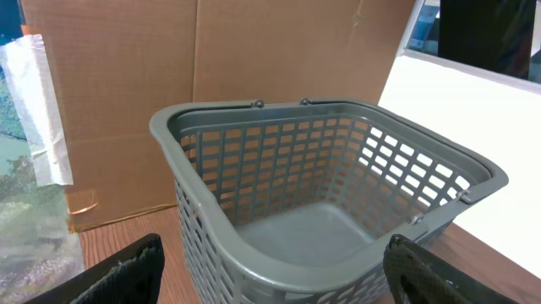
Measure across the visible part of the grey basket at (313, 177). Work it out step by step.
Real span ~ 34.2 cm
Edge pixels: (178, 204), (481, 198)
Apparent span = sqrt((481 - 178)**2 + (204 - 198)**2) = 303 px
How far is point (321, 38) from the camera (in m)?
0.591
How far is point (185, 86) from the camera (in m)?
0.470
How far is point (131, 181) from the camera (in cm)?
49.8
